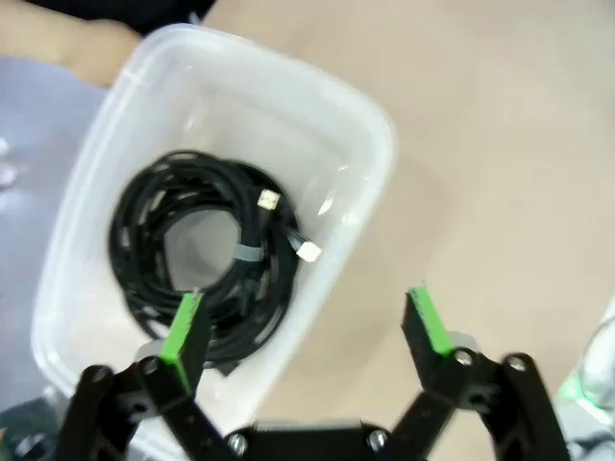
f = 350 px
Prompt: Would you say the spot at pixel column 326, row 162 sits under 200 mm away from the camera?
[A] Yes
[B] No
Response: [B]

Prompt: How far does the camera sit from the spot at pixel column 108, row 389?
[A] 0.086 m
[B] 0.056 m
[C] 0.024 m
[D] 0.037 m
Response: [A]

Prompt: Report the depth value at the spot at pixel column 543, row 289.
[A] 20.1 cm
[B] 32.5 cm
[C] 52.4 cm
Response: [B]

